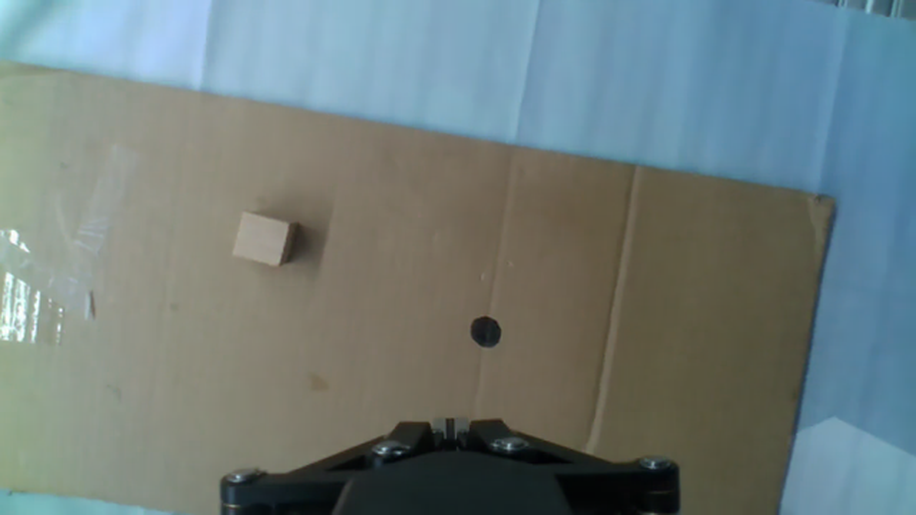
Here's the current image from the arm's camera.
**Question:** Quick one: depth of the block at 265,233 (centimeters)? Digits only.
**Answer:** 41.1

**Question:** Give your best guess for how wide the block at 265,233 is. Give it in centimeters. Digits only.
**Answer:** 3.4

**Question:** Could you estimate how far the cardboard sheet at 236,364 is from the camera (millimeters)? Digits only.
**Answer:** 446

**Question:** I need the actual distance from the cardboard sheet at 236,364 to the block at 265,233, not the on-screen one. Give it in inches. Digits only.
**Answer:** 3.9

